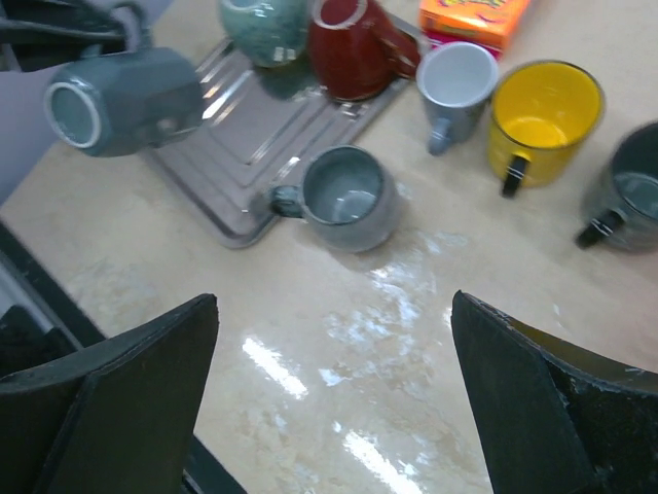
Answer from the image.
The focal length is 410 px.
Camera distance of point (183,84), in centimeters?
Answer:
34.7 cm.
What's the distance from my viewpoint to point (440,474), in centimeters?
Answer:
36.3 cm.
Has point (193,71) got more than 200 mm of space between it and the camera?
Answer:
Yes.
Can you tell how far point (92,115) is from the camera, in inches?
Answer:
11.6 in.
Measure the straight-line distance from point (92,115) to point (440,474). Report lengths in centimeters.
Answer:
41.2 cm.
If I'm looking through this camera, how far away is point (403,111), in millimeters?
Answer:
470 mm.
